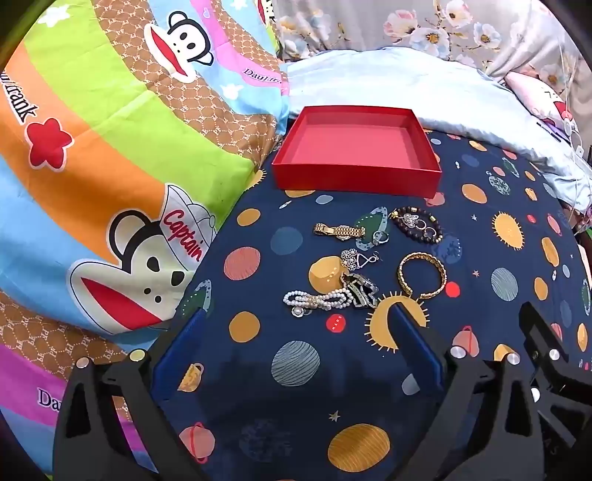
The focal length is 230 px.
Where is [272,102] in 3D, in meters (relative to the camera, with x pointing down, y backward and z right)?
(-0.303, -0.433, -0.051)

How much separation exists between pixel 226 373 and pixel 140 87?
16.71 inches

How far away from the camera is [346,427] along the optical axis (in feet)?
0.49

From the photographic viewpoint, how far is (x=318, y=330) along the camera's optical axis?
0.21 m

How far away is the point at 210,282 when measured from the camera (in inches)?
10.48

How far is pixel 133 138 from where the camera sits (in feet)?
0.72

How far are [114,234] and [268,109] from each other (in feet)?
1.23

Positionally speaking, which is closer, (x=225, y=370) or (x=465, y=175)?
(x=225, y=370)

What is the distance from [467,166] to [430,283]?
0.28 metres

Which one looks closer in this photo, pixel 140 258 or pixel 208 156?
pixel 140 258

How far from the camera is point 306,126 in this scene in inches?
18.16

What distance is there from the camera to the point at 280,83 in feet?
1.64

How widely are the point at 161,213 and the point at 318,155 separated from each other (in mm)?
280

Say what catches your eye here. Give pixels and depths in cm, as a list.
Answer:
- cartoon monkey quilt (111, 155): 18.7 cm

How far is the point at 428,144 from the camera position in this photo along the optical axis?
11.58 inches

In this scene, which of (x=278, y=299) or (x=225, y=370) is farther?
(x=278, y=299)

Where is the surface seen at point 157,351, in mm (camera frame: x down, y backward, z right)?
(42, -67, -53)

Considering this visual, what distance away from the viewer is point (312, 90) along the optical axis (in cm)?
51.9
